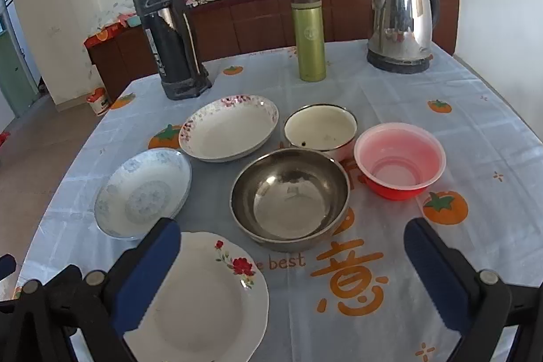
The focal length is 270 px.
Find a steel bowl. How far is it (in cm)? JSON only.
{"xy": [290, 198], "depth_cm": 30.9}
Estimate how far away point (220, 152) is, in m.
0.437
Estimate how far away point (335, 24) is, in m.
2.089
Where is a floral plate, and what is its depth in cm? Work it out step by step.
Position in the image: (231, 126)
Opposite edges: (180, 144), (277, 112)
Size in pixels = sqrt((277 - 180)^2 + (144 - 112)^2) = 102 px
True size ≈ 17.6 cm
Depth = focal length * true size / size in pixels = 270 * 17.6 / 102 = 46.6 cm
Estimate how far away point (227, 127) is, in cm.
49.2
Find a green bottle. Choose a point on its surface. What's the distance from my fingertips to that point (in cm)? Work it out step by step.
Where the fingertips would meet: pixel (292, 217), depth ≈ 12.9 cm
Green bottle: pixel (307, 11), depth ≈ 48.2 cm
Forward = object depth - fingertip depth = 48.2 - 12.9 = 35.3 cm
Right of the fingertips ≈ 3.1 cm
Down from the fingertips ≈ -29.3 cm
Distance = sqrt(forward^2 + right^2 + down^2) = sqrt(35.3^2 + 3.1^2 + (-29.3)^2) = 46.0 cm
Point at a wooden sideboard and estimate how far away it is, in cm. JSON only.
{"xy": [233, 25], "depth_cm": 209.3}
